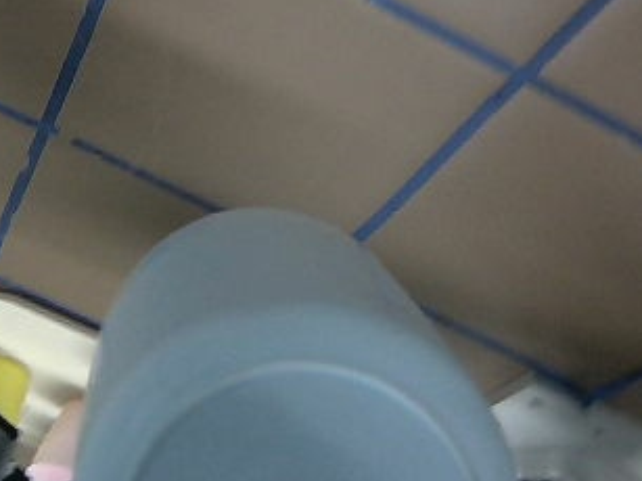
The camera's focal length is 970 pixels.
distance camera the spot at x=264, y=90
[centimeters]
62.0 centimeters
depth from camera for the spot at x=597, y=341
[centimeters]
76.7 centimeters
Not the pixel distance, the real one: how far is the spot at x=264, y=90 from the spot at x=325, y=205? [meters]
0.114 meters
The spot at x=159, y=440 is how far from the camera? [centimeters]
13.3 centimeters
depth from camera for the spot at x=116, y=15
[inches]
23.2 inches
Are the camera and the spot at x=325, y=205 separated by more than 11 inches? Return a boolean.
true
